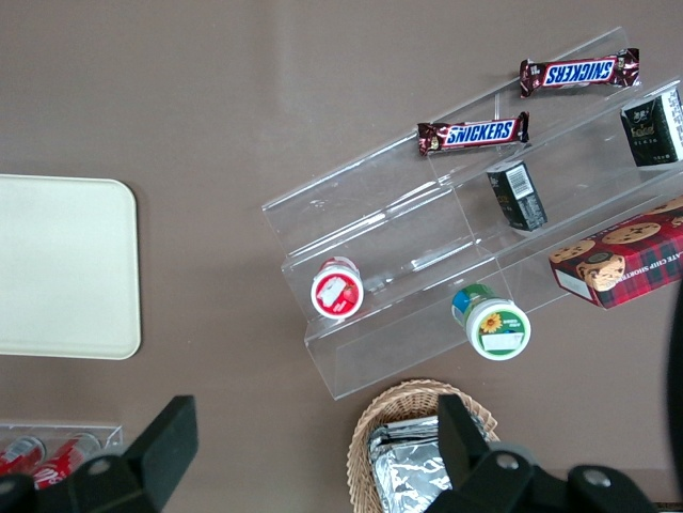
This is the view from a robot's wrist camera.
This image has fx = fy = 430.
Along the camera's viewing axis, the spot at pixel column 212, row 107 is 55 cm out.
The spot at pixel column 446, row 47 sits 53 cm from the camera.
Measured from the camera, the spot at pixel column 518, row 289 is 49 cm away.
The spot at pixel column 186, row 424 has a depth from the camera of 13 cm.
